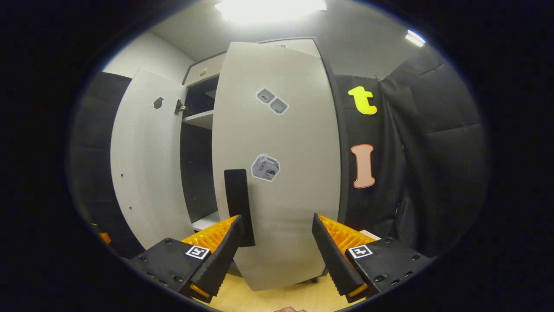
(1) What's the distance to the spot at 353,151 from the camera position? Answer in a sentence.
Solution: In camera coordinates, the spot at 353,151 has a depth of 75.1 cm.
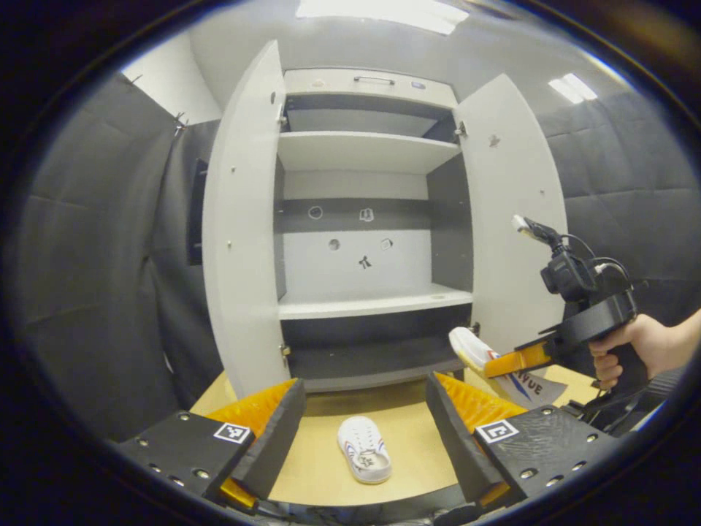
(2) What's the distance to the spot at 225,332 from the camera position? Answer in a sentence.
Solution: In camera coordinates, the spot at 225,332 has a depth of 21.1 cm.
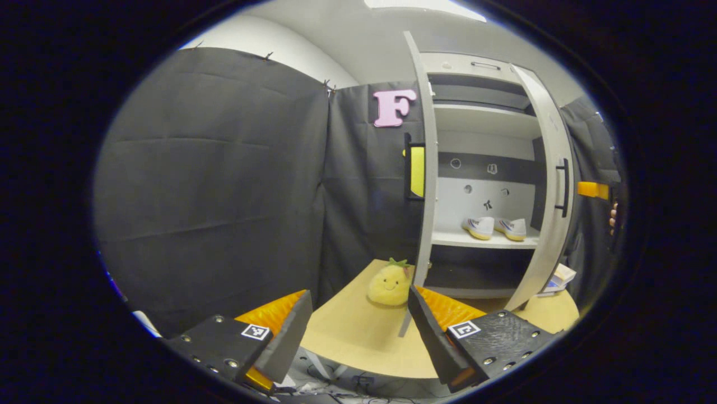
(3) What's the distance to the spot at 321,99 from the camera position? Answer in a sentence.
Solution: In camera coordinates, the spot at 321,99 has a depth of 115.0 cm.
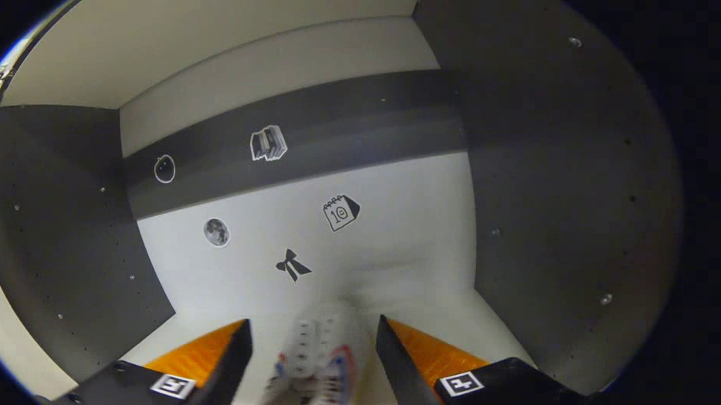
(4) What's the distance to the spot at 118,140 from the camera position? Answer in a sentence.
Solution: In camera coordinates, the spot at 118,140 has a depth of 22.7 cm.
